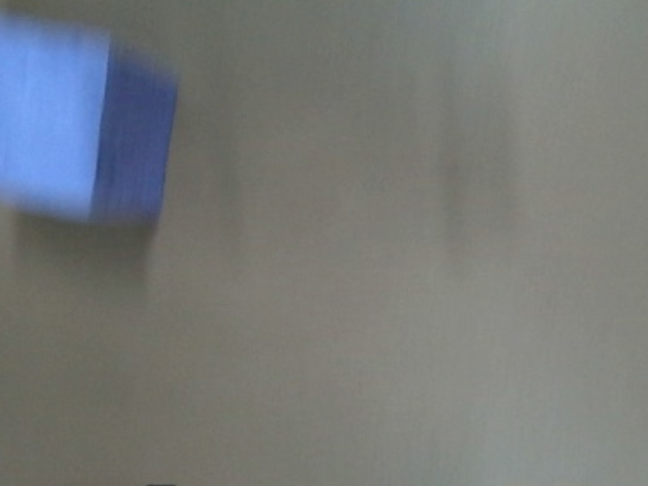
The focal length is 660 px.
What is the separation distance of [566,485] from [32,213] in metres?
0.273

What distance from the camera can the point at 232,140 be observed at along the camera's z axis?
300 millimetres

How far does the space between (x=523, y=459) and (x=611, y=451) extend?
0.040m

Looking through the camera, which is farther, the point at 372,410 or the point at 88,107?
the point at 372,410

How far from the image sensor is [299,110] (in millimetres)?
295

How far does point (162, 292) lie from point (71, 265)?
44 mm

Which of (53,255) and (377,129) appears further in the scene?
(53,255)

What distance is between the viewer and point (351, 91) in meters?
0.291

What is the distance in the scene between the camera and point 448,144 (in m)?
0.285

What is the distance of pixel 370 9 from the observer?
28.8 centimetres

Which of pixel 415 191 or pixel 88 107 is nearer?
pixel 88 107

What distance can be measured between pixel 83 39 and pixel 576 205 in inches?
9.03

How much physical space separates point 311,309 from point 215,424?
0.071m

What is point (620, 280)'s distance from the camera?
27.5cm

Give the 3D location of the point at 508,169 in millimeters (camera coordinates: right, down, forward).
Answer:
(81, -32, 281)

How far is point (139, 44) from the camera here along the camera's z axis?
1.002 feet

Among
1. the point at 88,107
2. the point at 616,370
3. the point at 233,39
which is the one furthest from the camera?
the point at 233,39

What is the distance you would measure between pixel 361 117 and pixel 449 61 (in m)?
0.045

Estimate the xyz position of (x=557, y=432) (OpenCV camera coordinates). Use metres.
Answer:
(0.106, 0.086, 0.282)

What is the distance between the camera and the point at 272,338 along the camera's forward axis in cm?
30.1

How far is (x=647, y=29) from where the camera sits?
269 mm

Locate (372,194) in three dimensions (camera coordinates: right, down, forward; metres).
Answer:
(0.022, -0.021, 0.291)

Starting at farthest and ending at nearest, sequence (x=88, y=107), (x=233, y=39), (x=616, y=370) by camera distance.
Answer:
1. (x=233, y=39)
2. (x=616, y=370)
3. (x=88, y=107)
